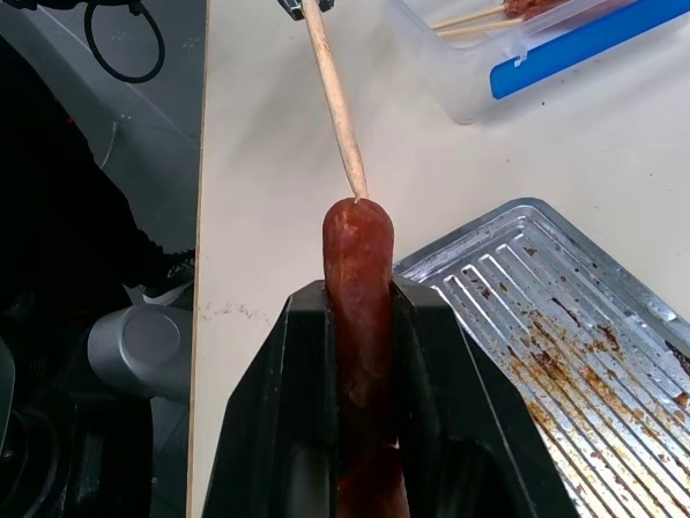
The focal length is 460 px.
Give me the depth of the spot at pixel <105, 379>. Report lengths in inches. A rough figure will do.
About 16 inches.
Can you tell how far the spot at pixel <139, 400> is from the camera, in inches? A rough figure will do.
The camera is 16 inches from the spot at pixel <139, 400>.
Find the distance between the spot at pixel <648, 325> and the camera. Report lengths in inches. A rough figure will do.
Roughly 8 inches.
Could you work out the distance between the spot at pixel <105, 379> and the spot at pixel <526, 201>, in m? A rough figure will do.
0.37 meters or so.
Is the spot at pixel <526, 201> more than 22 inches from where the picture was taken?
no
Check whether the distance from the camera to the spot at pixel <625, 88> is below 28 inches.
yes
